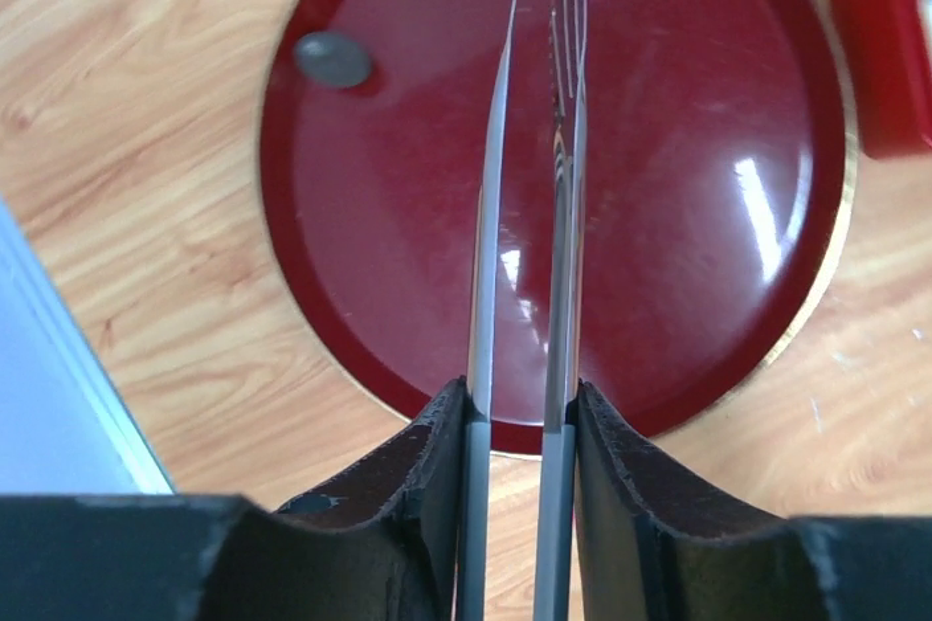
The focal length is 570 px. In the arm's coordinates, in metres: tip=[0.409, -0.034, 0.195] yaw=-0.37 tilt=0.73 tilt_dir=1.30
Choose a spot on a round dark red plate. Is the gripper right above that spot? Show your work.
Round dark red plate: at (720, 164)
Where the gripper would land: (548, 302)
Offset right in the picture ≈ 0.089 m
Offset up in the picture ≈ 0.077 m
Picture right, in the arm's axes = (cos(yaw), sin(yaw)) = (cos(-0.37), sin(-0.37)) = (0.932, -0.362)
Picture up, in the arm's axes = (-sin(yaw), cos(yaw)) = (0.362, 0.932)
Move = offset right · picture right + offset up · picture up = 0.089 · (0.932, -0.362) + 0.077 · (0.362, 0.932) = (0.111, 0.040) m
Target = tip + move = (0.409, -0.034) + (0.111, 0.040) = (0.520, 0.006) m
Distance to move = √(0.111² + 0.040²) = 0.118 m
Lined up (within 0.02 m)? 0.118 ≥ 0.02, so no
